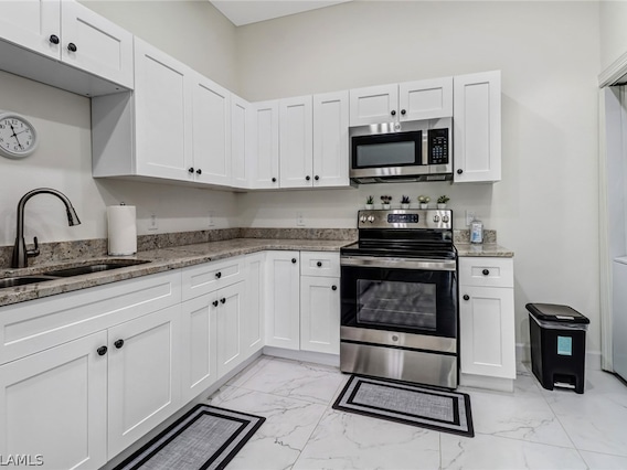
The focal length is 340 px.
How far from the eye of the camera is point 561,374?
2.21 m

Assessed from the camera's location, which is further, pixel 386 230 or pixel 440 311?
pixel 386 230

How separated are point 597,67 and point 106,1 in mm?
3445

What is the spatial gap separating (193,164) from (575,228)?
292 cm

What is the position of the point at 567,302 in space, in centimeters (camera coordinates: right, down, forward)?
(199, 53, 263)

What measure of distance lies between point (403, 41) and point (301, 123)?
3.83 ft

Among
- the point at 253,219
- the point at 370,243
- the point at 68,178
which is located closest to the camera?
the point at 68,178

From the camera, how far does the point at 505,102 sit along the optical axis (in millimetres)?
2710

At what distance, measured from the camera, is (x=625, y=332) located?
225 centimetres

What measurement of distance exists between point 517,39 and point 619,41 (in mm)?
676

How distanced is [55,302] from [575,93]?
3495 mm

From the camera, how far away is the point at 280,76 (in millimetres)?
3424

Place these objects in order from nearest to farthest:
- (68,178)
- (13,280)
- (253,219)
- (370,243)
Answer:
(13,280) < (68,178) < (370,243) < (253,219)

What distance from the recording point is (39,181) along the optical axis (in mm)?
1805

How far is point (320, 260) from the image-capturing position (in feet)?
8.44

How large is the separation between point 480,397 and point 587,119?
2.21 metres

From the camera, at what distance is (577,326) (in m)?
2.16

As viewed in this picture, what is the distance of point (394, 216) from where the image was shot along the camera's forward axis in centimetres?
286

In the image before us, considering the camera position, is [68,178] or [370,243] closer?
[68,178]

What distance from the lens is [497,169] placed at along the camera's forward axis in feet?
8.02

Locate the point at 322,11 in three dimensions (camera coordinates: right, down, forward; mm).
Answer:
(92, -2140, 3249)

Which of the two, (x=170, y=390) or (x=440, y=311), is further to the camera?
(x=440, y=311)

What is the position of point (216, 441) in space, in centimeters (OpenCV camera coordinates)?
(-50, 106, 175)
